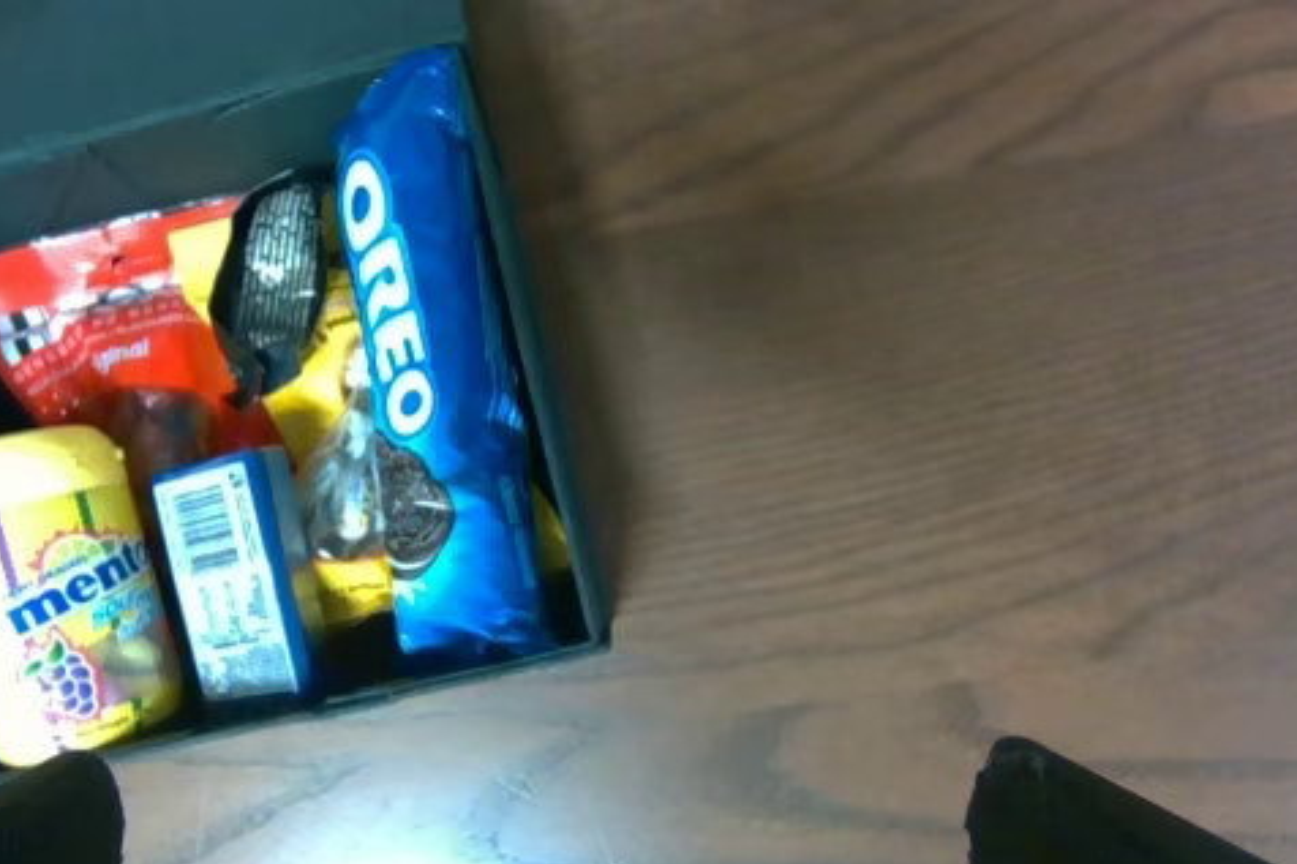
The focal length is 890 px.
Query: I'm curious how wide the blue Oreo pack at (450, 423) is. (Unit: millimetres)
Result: 38 millimetres
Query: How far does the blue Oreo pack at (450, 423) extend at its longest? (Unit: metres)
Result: 0.166 metres
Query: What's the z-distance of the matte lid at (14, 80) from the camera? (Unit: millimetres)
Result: 272 millimetres
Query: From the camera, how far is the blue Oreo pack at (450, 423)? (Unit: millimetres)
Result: 239 millimetres
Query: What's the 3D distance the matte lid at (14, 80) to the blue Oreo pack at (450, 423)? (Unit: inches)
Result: 7.1 inches
